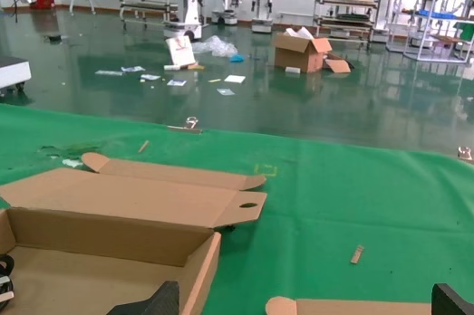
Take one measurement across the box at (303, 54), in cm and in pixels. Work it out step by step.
Physical span ≈ 56.8 cm
Edge pixels: (275, 51), (323, 56)
Span in the image = √((323 - 275)² + (56 - 51)²) = 48 px
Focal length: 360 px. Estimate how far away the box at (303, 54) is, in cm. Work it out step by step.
Distance from the camera = focal length × physical span / span in the image = 360 × 56.8 / 48 = 426.0 cm
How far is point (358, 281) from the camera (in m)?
0.404
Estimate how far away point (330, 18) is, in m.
5.931
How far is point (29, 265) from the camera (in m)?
0.380
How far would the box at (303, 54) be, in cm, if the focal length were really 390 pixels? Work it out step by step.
Distance from the camera = focal length × physical span / span in the image = 390 × 56.8 / 48 = 461.5 cm
